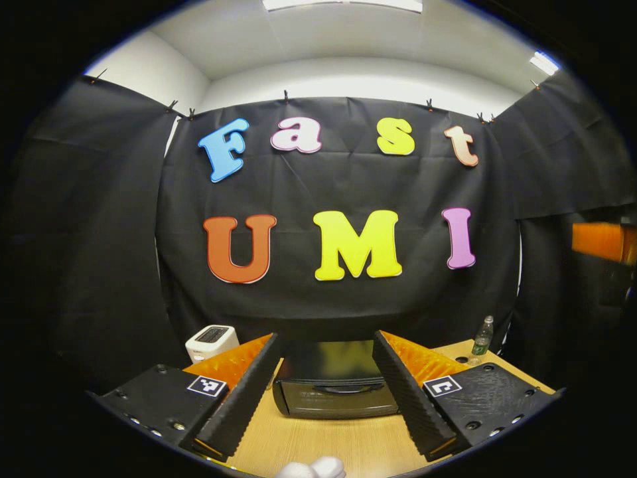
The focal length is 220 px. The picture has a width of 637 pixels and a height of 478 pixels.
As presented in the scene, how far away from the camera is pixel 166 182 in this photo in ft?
2.36

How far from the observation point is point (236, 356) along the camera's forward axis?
0.332 feet

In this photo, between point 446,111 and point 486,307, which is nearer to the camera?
point 486,307

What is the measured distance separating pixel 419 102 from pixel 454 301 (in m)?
1.12

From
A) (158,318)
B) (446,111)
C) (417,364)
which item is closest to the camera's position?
(417,364)

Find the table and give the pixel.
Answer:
[339,445]

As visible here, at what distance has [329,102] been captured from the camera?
78.5 centimetres

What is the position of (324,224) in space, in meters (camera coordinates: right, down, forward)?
(0.022, -0.060, 0.743)

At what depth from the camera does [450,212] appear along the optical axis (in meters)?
0.72

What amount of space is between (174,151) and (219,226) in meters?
0.52

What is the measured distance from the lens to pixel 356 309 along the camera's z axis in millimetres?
701

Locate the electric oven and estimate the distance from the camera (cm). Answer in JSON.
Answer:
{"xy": [333, 385], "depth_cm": 30.3}

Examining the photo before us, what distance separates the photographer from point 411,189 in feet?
2.47

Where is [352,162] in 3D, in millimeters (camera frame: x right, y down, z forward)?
(129, -335, 764)

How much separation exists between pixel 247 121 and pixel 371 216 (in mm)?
734

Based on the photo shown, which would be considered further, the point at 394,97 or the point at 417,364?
the point at 394,97

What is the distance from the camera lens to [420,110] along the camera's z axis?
776 millimetres

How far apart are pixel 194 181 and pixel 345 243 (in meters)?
0.70

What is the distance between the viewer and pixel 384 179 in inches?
29.84
